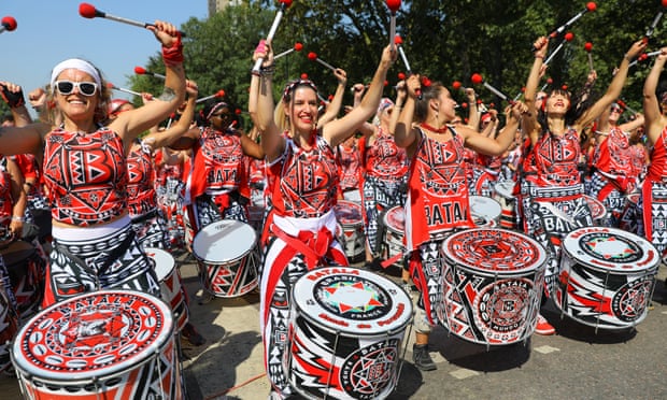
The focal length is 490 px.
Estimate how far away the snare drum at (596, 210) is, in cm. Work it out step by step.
Opposite edges: (587, 194), (597, 226)
Actual span ≈ 36.8 cm
Span in the image = √((597 − 587)² + (226 − 194)²) = 34 px
Distance from the camera = focal length × actual span ÷ span in the image = 490 × 36.8 ÷ 34 = 530.4 cm
